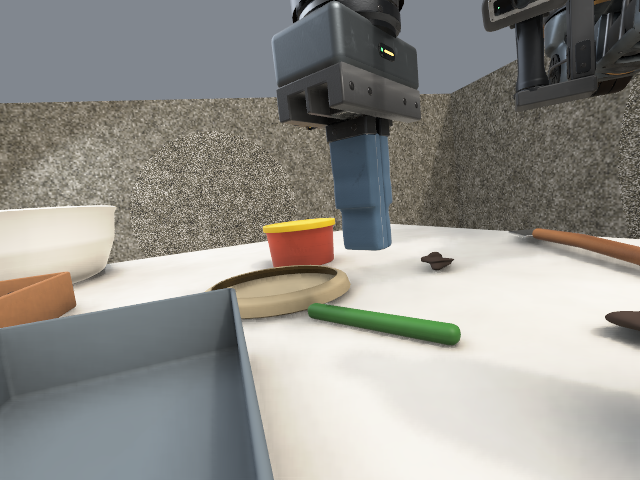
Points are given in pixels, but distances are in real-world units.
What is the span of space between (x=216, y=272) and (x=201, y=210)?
5.991ft

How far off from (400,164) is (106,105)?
2055 mm

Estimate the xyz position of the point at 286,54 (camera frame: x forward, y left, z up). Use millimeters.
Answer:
(184, 19, 104)

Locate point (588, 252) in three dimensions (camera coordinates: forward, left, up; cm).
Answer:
(38.4, -31.2, -1.5)

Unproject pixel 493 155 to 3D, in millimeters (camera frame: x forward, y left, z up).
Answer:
(2395, -1259, 613)

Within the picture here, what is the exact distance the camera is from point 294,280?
1.299ft

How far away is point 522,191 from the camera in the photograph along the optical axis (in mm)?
2210

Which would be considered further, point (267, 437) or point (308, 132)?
point (308, 132)

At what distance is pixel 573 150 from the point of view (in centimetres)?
186.3

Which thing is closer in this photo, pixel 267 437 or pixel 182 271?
pixel 267 437

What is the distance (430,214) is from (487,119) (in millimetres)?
807

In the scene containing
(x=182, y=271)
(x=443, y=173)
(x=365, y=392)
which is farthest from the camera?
(x=443, y=173)

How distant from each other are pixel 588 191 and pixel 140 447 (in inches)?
91.22

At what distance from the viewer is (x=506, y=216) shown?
2.363 meters

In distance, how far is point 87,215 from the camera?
56.6cm

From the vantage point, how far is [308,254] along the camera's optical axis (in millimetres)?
480

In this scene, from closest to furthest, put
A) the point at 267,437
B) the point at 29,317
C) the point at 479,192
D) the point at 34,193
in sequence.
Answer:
1. the point at 267,437
2. the point at 29,317
3. the point at 34,193
4. the point at 479,192

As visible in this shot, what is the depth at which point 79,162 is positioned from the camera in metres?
2.004

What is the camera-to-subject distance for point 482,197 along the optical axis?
8.370 feet

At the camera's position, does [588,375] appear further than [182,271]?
No

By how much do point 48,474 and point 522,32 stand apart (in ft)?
2.247

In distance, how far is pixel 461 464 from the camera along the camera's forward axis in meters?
0.112

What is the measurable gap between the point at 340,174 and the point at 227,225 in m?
2.168
